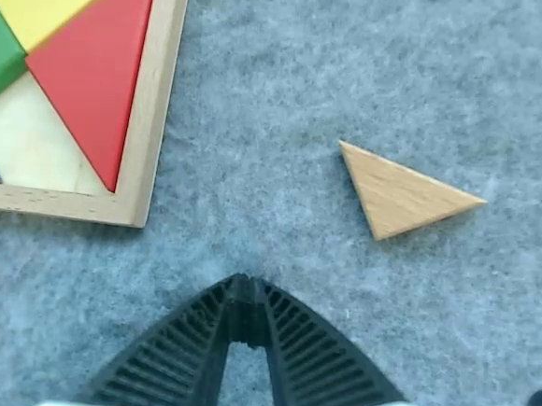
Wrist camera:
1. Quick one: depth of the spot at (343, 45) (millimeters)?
About 148 millimeters.
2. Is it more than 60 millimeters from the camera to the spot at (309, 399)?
Yes.
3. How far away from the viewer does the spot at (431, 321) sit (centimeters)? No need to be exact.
About 13 centimeters.
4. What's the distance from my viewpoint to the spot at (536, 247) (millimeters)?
About 126 millimeters.
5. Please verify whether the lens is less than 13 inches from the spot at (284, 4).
Yes.
